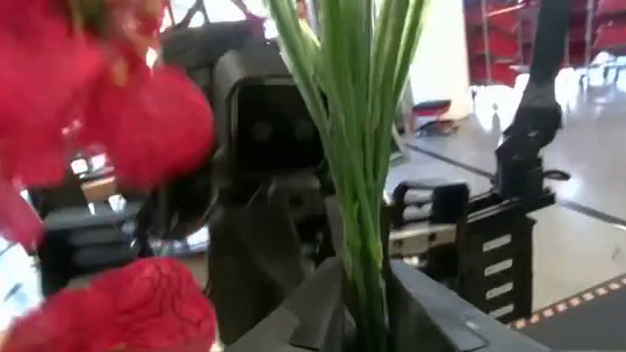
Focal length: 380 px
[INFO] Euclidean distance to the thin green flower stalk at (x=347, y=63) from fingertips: 59 mm
